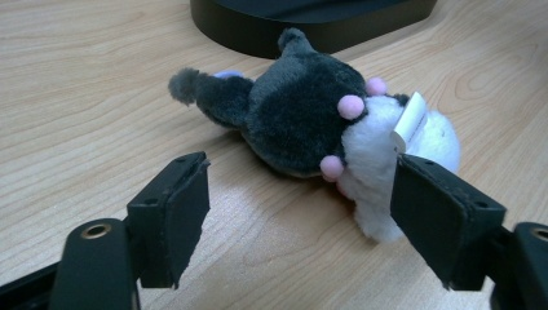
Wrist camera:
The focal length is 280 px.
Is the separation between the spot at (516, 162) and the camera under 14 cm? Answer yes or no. No.
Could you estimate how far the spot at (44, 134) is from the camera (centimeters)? Estimated at 14.7 cm.
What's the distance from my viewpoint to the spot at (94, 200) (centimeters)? Maybe 12.8 cm.
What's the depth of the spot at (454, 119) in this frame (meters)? 0.198 m or so.
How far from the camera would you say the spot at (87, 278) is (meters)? It's about 0.050 m away.
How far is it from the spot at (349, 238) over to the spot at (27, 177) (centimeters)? Around 15.4 cm, point to point.
